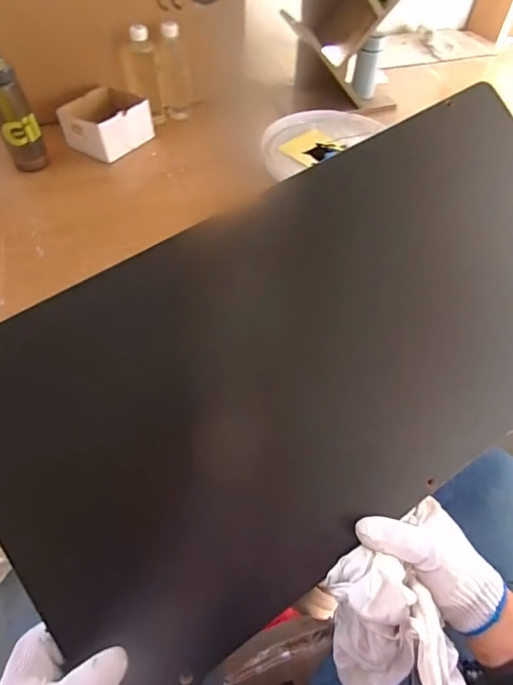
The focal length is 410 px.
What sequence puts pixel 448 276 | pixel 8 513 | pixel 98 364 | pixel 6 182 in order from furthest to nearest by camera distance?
pixel 6 182, pixel 448 276, pixel 98 364, pixel 8 513

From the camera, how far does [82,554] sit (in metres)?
0.49

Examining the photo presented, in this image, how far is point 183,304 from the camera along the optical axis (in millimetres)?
587

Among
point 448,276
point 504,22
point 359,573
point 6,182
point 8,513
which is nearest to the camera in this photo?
point 359,573

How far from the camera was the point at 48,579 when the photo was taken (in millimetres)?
459

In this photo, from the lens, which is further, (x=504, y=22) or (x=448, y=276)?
(x=504, y=22)

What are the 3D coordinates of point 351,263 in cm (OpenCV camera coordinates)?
(14.9, -12.4, 64.1)

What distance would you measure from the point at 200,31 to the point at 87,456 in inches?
38.36

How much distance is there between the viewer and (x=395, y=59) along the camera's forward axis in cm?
133.4

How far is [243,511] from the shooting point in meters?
0.60

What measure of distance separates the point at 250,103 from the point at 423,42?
72.3 centimetres

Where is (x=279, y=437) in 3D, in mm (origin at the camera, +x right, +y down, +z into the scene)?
(35, 147, 631)

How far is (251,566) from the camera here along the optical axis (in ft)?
1.89

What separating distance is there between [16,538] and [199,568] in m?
0.24

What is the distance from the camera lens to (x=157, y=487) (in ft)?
1.84

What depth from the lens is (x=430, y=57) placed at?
52.57 inches

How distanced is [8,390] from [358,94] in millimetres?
1085

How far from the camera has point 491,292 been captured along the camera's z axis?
53.7 centimetres

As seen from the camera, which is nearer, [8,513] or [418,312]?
[8,513]

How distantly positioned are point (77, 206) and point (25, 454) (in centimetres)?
55.5

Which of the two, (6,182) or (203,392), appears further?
(6,182)

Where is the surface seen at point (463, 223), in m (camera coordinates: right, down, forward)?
(0.284, -0.164, 0.560)

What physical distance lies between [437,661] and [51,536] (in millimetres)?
404
